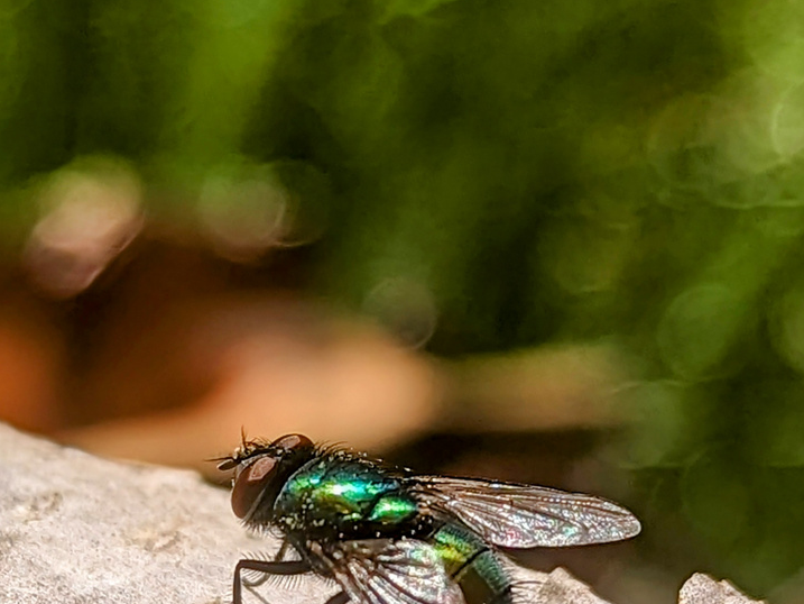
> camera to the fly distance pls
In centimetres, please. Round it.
5
